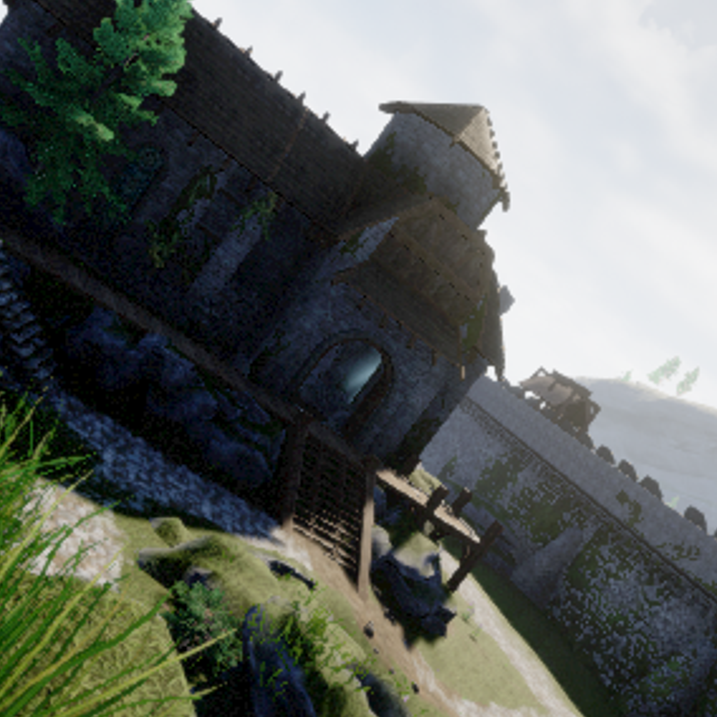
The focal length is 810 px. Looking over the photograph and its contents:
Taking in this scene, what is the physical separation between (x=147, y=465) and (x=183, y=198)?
464 inches

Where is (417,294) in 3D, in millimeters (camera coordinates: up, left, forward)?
(2270, -2278, 29586)

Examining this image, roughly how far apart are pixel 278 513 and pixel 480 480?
4272 centimetres

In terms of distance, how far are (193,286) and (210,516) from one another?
466 inches

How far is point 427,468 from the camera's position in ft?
236

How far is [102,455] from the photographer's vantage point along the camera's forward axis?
19.7 meters

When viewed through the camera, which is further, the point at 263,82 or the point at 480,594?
the point at 480,594

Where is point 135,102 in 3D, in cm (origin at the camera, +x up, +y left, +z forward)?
(768, 664, 2590)

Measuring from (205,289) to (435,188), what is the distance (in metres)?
9.72

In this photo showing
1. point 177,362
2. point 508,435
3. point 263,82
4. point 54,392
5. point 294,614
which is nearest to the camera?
point 294,614

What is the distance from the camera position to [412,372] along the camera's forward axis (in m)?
30.4

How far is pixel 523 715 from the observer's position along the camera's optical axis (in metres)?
28.8

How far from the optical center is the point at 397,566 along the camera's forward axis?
1044 inches

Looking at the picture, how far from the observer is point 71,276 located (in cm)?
2483

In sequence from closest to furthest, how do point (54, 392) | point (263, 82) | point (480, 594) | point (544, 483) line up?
1. point (54, 392)
2. point (263, 82)
3. point (480, 594)
4. point (544, 483)

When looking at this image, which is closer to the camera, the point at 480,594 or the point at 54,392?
the point at 54,392

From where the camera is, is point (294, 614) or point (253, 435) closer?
point (294, 614)

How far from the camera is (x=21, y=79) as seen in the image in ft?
81.2

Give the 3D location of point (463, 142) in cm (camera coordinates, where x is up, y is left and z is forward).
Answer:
(825, -419, 3167)

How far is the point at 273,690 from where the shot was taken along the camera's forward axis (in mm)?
11510

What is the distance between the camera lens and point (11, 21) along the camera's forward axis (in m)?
26.9

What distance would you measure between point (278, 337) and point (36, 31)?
12.0 m

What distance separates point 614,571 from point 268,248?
31.1 metres
